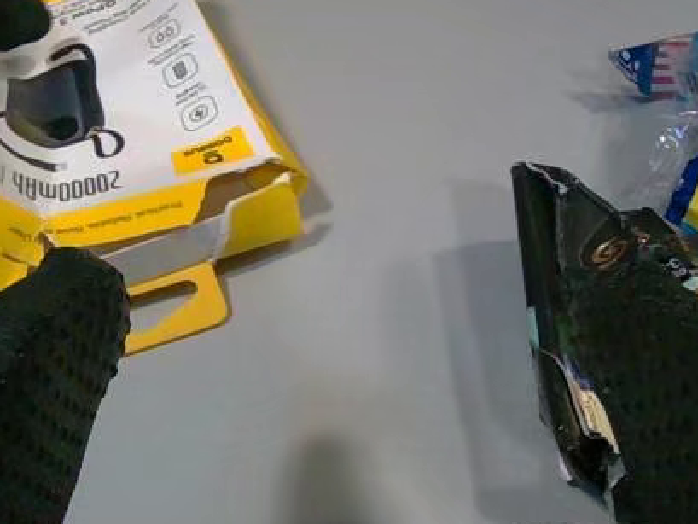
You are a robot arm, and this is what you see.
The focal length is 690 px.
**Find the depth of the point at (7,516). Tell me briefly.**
It's 3 in away.

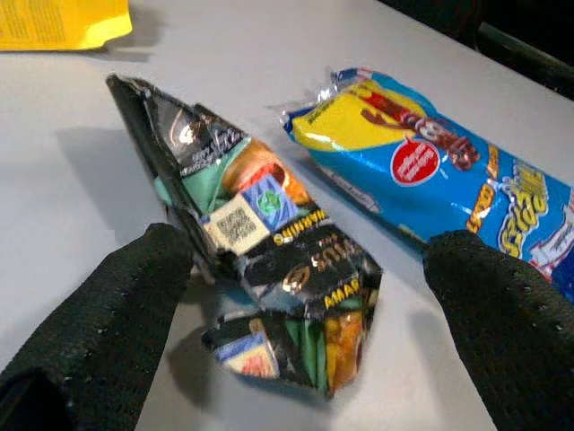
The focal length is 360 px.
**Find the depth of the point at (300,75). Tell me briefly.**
It's 10 in away.

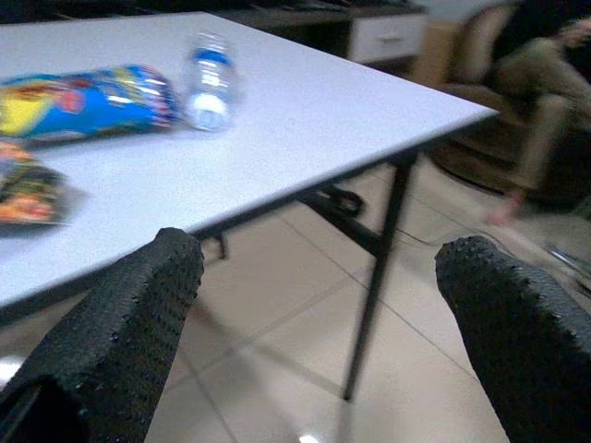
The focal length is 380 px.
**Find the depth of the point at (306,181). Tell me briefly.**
It's 12 in away.

